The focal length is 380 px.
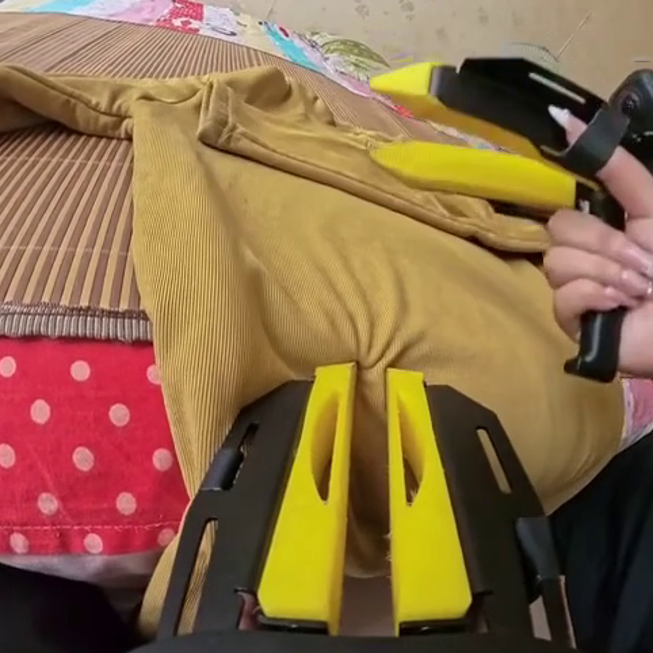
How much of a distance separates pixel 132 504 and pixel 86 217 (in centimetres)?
14.8

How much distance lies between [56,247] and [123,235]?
0.116 ft

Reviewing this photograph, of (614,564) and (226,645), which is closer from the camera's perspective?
(226,645)

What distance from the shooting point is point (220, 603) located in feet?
0.186

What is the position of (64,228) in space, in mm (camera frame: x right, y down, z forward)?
(-135, -54, 171)

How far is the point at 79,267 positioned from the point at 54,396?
0.064m

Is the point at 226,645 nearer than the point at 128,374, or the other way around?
the point at 226,645

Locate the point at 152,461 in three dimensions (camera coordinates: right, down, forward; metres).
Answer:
(-0.067, 0.048, 0.131)

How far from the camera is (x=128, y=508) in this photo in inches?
4.85

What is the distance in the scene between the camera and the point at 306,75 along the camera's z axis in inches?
28.89

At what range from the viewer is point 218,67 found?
521mm

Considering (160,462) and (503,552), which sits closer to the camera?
(503,552)

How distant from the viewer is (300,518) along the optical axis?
0.073m

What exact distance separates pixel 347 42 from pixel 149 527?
1603 millimetres

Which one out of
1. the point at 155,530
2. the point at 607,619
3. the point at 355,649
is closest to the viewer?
the point at 355,649

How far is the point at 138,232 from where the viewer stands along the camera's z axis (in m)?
0.169

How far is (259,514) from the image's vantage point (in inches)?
2.92

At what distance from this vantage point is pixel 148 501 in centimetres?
12.7

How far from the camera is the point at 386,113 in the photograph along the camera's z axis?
0.808m

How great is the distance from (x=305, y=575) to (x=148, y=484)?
0.093 meters

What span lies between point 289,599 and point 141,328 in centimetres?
12.4

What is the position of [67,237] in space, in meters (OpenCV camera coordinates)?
(-0.130, -0.047, 0.168)

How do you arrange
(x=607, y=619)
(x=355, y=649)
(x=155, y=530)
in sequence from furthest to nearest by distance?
(x=607, y=619), (x=155, y=530), (x=355, y=649)
